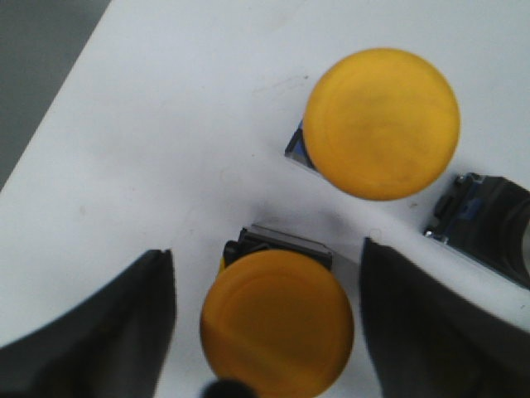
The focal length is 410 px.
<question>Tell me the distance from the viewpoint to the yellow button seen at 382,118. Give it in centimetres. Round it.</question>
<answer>10 centimetres</answer>
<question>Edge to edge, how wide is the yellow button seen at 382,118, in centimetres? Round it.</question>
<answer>4 centimetres</answer>
